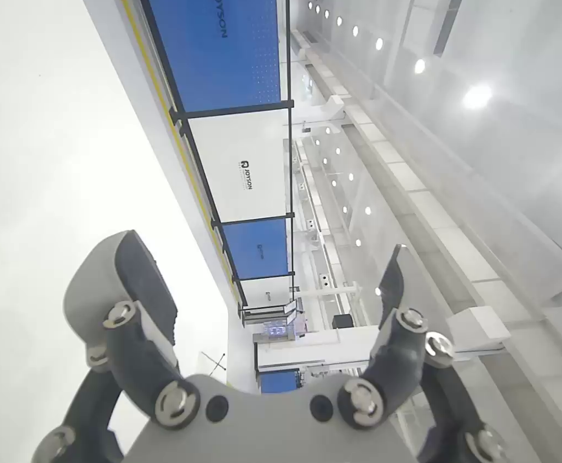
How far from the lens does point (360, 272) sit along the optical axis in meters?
6.101

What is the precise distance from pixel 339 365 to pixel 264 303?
67.18 inches

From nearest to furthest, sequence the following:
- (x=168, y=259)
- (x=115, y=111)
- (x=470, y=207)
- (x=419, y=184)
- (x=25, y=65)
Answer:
(x=25, y=65) < (x=115, y=111) < (x=168, y=259) < (x=470, y=207) < (x=419, y=184)

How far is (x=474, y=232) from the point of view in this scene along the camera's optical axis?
4.003 m

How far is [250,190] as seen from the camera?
8.750 feet

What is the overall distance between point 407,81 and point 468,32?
1.223m

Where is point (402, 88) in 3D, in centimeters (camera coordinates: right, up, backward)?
(235.6, 277.4, -488.8)

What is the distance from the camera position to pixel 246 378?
12.466 ft

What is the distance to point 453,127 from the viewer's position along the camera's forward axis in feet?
13.322

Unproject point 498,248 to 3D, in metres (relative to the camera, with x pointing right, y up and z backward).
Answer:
(3.179, -0.247, -3.726)

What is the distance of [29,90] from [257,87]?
2164 mm

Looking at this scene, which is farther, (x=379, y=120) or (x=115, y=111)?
(x=379, y=120)

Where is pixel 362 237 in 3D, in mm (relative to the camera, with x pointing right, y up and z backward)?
(1999, -143, -6120)

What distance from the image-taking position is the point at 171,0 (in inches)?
65.43

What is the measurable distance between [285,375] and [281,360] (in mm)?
254

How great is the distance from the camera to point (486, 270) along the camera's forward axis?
3.811m

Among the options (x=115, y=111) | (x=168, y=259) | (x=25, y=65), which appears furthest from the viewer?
(x=168, y=259)

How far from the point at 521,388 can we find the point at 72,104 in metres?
4.985

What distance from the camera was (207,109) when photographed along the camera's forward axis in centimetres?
216.5

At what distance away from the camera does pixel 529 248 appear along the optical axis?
334.2 cm

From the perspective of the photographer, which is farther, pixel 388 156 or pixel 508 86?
pixel 388 156

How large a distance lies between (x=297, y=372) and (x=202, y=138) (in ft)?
13.087

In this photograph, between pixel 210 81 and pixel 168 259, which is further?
pixel 210 81
